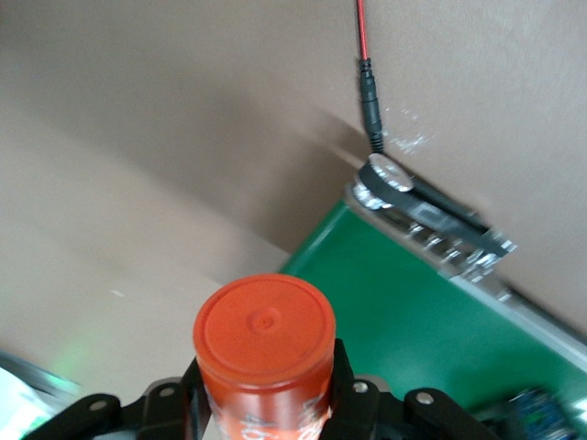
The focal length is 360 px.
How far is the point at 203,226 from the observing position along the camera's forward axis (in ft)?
0.973

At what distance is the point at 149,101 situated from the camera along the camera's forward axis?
24.2cm

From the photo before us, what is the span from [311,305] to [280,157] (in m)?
0.151

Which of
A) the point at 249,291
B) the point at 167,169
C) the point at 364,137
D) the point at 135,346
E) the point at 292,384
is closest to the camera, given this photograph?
the point at 292,384

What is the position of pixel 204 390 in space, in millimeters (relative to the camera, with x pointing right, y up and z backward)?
(-33, -60, -127)

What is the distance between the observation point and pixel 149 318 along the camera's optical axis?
1.229 ft

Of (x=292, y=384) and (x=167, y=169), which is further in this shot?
(x=167, y=169)

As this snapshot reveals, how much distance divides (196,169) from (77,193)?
112 mm

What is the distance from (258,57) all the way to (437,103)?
115 millimetres

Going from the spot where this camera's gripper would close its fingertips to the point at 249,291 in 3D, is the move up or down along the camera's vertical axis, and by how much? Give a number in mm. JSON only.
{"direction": "up", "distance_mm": 38}

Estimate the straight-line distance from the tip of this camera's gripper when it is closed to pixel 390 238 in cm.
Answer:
8.9

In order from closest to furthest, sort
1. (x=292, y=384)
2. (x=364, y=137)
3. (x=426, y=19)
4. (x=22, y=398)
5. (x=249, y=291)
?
(x=292, y=384)
(x=249, y=291)
(x=426, y=19)
(x=364, y=137)
(x=22, y=398)

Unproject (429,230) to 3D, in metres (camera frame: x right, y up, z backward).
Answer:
(0.077, -0.004, -0.206)

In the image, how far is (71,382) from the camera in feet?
1.557

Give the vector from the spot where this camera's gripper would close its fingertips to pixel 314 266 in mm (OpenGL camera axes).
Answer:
(21, 36, -56)

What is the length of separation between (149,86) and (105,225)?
0.137 m

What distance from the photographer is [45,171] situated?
0.285 metres

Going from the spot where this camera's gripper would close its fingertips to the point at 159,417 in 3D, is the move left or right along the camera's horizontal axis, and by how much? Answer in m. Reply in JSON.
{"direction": "left", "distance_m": 0.028}

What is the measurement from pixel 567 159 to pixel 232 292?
23.3 cm

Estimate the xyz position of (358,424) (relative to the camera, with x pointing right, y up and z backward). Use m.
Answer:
(0.016, -0.051, -0.090)

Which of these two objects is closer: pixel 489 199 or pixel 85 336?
pixel 489 199

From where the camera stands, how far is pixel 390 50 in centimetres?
20.7

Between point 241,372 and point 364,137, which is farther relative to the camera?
point 364,137

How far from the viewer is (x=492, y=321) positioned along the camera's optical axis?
222 mm

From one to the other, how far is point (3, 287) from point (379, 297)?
1.301ft

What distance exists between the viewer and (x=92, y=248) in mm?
327

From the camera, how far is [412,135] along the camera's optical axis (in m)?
0.233
